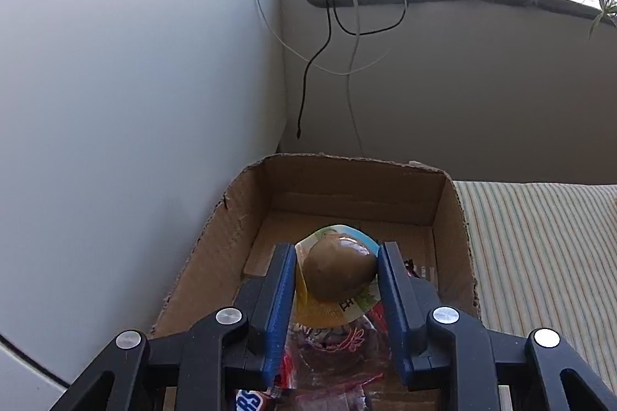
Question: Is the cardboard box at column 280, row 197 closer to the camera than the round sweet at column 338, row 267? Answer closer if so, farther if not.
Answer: farther

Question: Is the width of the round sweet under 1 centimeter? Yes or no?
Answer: no

